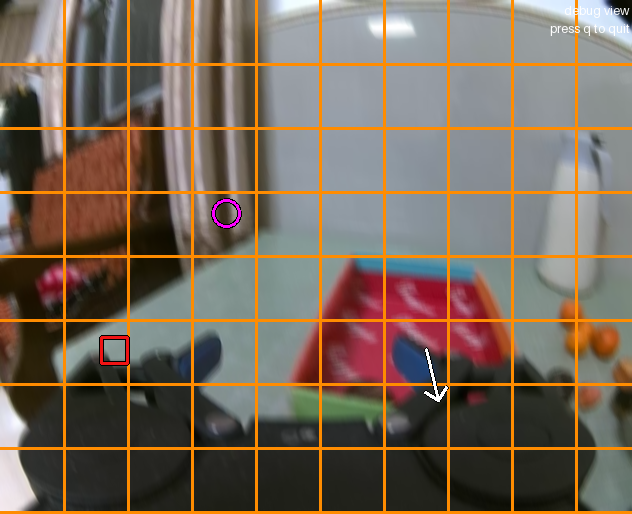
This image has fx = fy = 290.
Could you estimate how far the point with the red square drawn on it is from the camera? 27.1 cm from the camera.
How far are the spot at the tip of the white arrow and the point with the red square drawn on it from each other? They're about 33.1 cm apart.
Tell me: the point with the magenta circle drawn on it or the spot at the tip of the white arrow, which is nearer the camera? The spot at the tip of the white arrow is closest.
